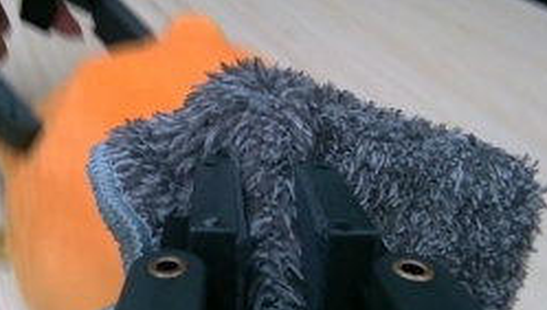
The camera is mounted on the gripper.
From the camera's point of view, which is nearer: the spot at (297, 1) or the spot at (534, 115)? the spot at (534, 115)
From the camera's point of view, which is nearer: the spot at (354, 223) or the spot at (297, 56)? the spot at (354, 223)
From the camera's point of view, which is nearer: the spot at (262, 302) or the spot at (506, 69)? the spot at (262, 302)
What's the distance between the spot at (297, 1) and the spot at (297, 56), in meters? 0.11m
How much distance lies between the spot at (262, 302) and the spot at (354, 223), point to point, in meters? 0.02m
